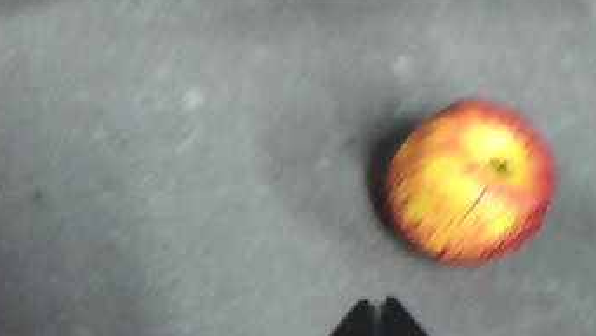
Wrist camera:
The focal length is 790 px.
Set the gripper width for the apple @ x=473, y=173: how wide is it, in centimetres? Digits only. 8.0
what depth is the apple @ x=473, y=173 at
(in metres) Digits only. 0.345
